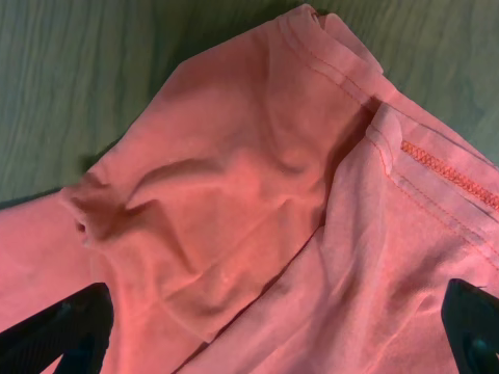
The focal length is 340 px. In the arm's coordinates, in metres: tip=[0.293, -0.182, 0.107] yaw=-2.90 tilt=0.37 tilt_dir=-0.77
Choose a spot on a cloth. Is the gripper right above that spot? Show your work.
Cloth: at (285, 209)
Going straight down, the gripper lands at: (314, 221)
Error right in the image ≈ -0.018 m
Error up in the image ≈ 0.007 m
Image right, in the arm's axes = (cos(yaw), sin(yaw)) = (cos(-2.90), sin(-2.90)) = (-0.971, -0.239)
Image up, in the arm's axes = (-sin(yaw), cos(yaw)) = (0.239, -0.971)
Move = error right × image right + error up × image up = -0.018 × (-0.971, -0.239) + 0.007 × (0.239, -0.971) = (0.019, -0.002) m
New position = tip + move = (0.293, -0.182) + (0.019, -0.002) = (0.312, -0.184) m
Length of the move = √(0.019² + (-0.002)²) = 0.019 m
Lined up (within 0.02 m)? 0.019 < 0.02, so yes
